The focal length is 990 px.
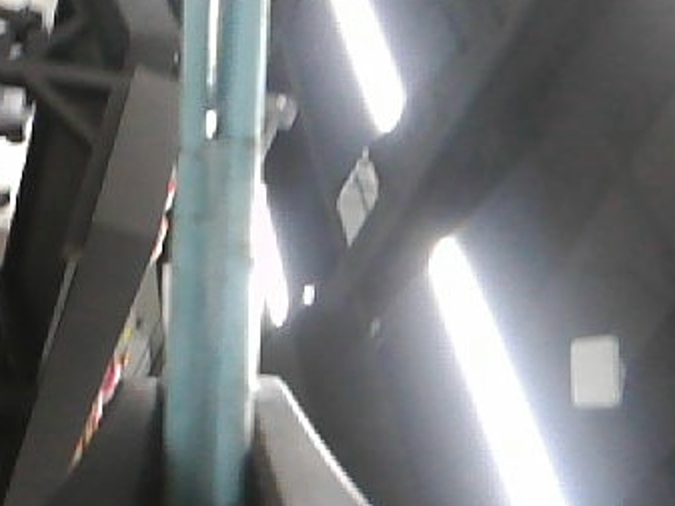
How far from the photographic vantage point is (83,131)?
164.0 cm

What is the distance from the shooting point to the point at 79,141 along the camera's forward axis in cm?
164.0

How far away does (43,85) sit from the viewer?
65.27 inches

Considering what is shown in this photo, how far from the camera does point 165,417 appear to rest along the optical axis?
9.8 cm

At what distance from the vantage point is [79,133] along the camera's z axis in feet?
5.36

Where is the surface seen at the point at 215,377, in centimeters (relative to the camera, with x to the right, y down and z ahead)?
(-1.2, 1.2, 9.7)

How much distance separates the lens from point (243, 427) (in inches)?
4.31

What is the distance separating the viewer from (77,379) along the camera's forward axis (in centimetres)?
168.9

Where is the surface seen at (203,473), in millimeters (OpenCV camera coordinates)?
(-13, 21, 96)

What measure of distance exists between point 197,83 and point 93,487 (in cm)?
4.1

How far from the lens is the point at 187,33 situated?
0.10 metres

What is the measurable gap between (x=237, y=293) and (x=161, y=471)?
0.02m

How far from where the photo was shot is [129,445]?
3.83 inches

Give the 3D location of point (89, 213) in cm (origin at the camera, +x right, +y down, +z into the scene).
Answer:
(-37.9, -6.0, 148.7)
